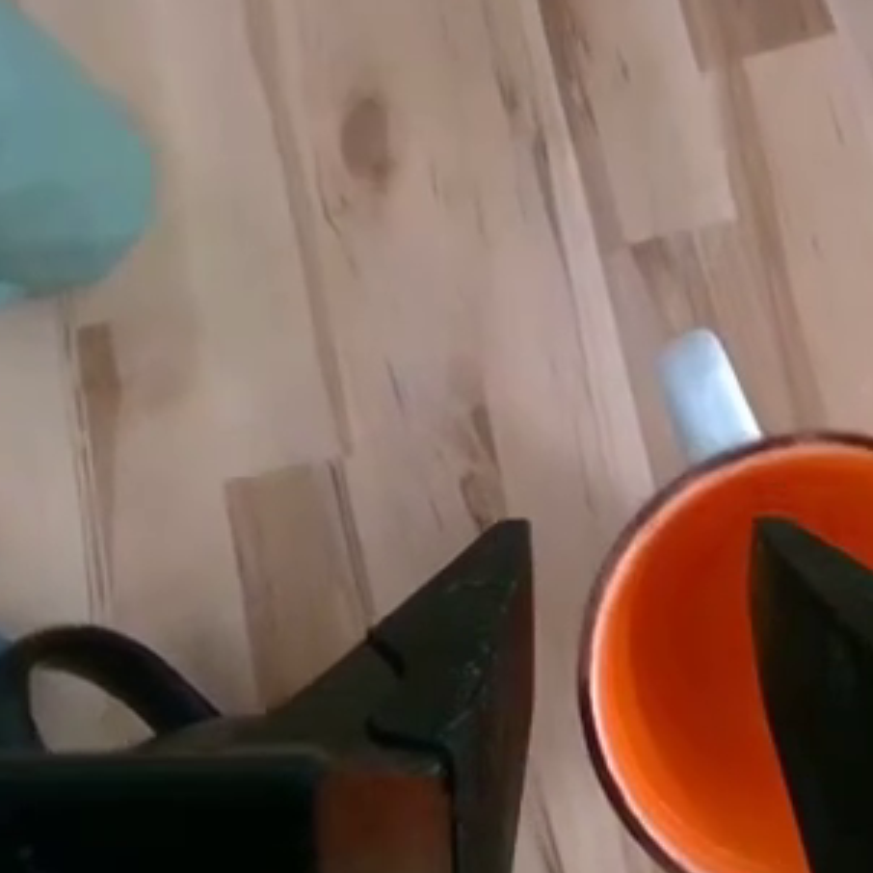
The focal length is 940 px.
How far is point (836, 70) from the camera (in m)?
0.290
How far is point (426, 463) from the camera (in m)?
0.289
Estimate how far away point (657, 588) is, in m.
0.183
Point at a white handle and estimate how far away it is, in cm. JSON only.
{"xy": [712, 420], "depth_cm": 18.8}
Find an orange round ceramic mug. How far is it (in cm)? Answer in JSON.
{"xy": [674, 727], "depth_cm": 18.2}
